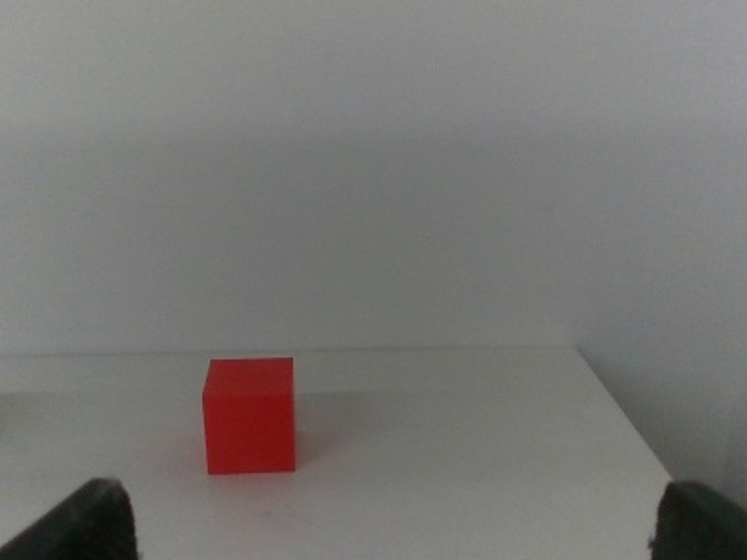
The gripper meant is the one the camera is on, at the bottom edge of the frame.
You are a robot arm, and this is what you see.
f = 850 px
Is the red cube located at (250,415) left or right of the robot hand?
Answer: Left
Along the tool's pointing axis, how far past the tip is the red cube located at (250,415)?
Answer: ~33.3 cm
